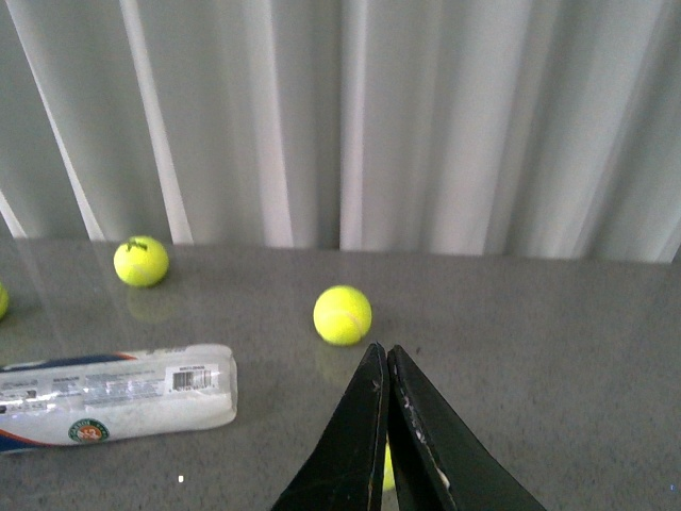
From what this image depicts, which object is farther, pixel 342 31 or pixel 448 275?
pixel 448 275

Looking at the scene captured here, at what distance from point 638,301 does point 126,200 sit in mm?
794

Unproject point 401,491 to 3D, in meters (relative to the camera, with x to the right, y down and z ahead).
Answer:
(0.012, 0.046, 0.083)

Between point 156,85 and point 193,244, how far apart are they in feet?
0.84

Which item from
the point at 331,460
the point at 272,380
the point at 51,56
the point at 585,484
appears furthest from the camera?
the point at 51,56

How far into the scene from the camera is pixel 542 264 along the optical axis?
0.67 meters

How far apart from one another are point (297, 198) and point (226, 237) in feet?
0.52

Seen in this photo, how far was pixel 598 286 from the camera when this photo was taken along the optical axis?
24.55 inches

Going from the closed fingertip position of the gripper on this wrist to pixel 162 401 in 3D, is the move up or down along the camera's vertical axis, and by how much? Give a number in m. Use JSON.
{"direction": "down", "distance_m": 0.098}

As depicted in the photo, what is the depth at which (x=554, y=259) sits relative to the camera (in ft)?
2.27

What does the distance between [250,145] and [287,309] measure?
24.8 cm

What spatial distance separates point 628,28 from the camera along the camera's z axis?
0.51m

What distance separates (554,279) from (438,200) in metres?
0.21

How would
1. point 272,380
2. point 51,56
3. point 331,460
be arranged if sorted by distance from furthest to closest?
point 51,56, point 272,380, point 331,460

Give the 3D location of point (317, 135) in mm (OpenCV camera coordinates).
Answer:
(-34, -183, 619)

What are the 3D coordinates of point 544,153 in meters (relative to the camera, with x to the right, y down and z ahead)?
(0.308, -0.162, 0.637)

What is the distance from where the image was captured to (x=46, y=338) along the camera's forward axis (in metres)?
0.51

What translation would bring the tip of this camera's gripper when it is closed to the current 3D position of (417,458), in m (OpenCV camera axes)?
(0.005, 0.010, -0.030)

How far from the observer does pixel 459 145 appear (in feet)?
2.00

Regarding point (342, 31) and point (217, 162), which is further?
point (217, 162)

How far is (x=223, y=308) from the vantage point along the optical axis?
22.19 inches

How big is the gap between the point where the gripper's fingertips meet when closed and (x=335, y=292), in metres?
0.39

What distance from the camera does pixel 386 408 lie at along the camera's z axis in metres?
0.08

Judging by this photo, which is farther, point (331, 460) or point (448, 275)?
point (448, 275)

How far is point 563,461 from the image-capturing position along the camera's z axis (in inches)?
14.99

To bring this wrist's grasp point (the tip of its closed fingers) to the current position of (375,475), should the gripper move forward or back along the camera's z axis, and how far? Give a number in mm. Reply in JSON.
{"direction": "back", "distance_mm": 37}

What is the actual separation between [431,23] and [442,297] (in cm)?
35.8
